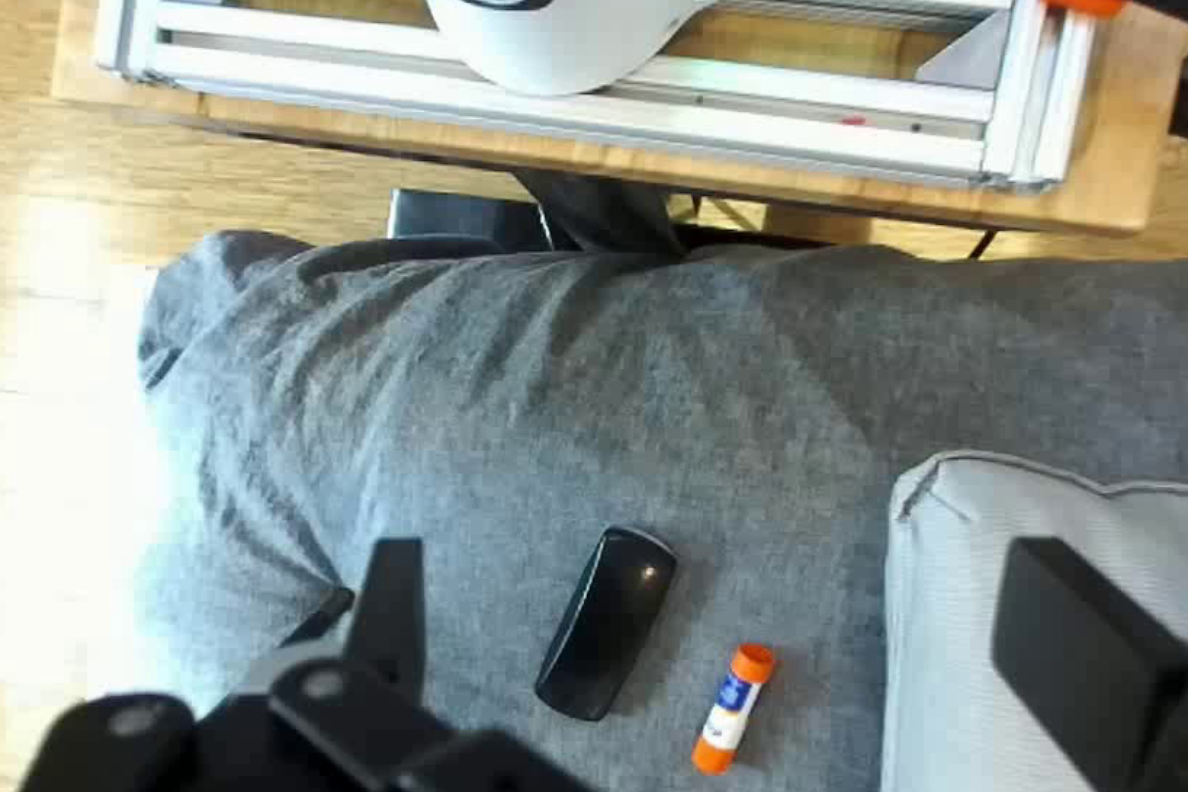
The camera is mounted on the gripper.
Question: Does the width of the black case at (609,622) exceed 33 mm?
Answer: yes

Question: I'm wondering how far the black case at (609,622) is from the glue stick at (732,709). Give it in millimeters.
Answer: 109 mm

